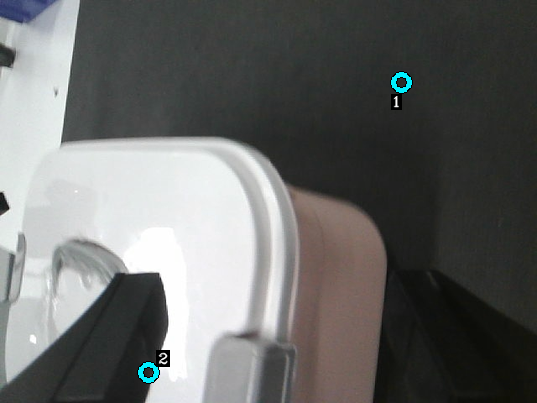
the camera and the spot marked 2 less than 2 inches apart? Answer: No
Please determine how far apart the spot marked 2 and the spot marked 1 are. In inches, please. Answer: 10.3
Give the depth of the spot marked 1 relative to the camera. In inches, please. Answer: 11.7
